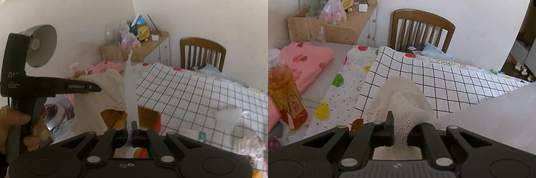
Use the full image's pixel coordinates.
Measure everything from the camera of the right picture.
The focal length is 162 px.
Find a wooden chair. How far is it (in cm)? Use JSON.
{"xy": [420, 29], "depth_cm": 118.6}
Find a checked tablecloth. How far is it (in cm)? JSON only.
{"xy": [442, 79], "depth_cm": 54.2}
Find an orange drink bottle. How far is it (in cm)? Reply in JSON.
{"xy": [283, 90], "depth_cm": 24.9}
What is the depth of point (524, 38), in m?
2.288
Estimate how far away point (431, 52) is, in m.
1.096
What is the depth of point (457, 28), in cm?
121.0
